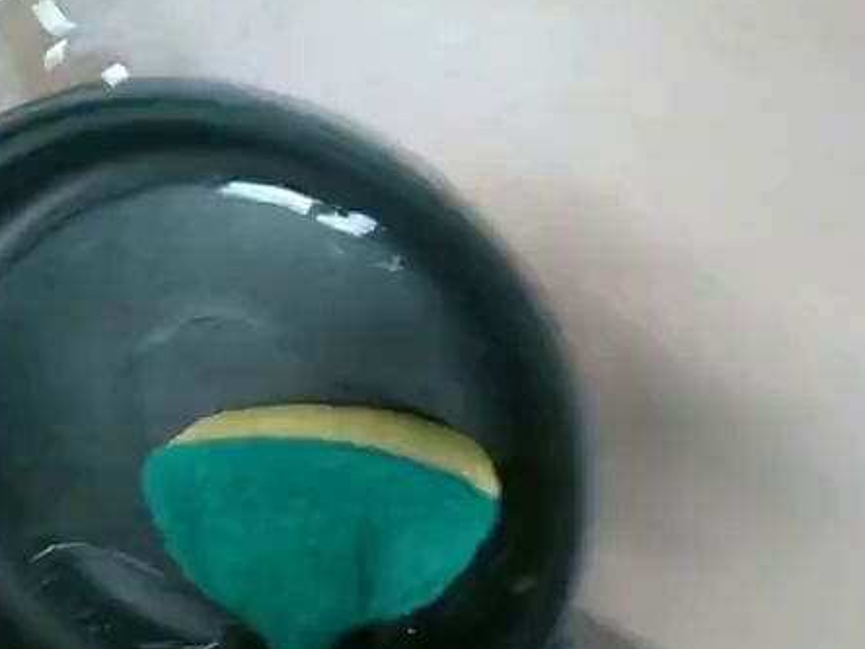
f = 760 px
- Could you estimate how far the sponge is from the camera?
(A) 19.4 cm
(B) 13.8 cm
- B
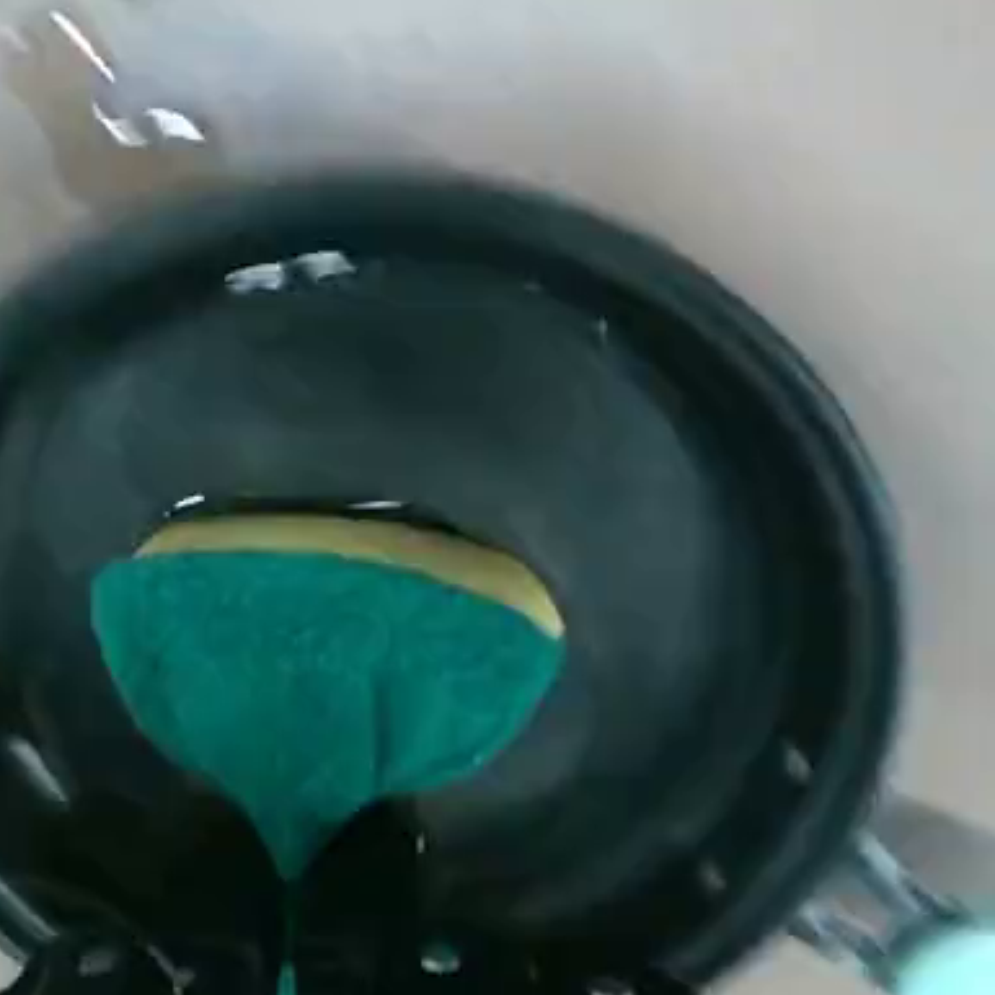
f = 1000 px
- Could you estimate how far the sponge is from the camera?
(A) 13.8 cm
(B) 6.5 cm
(C) 3.1 cm
- A
